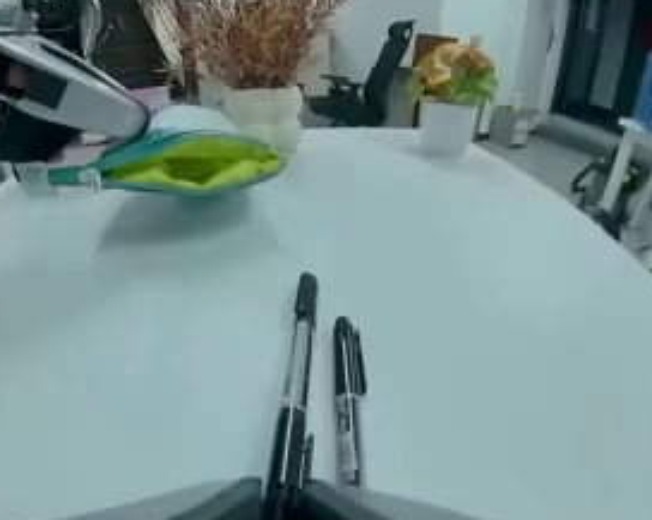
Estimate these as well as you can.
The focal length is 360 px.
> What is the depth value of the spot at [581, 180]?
Somewhere near 264.8 cm.
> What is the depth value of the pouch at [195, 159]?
Somewhere near 24.1 cm.
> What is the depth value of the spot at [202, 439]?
Somewhere near 12.7 cm.
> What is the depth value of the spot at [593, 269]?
Somewhere near 25.7 cm.
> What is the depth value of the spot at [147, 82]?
Somewhere near 489.1 cm.
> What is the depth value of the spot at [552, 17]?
Somewhere near 366.2 cm.
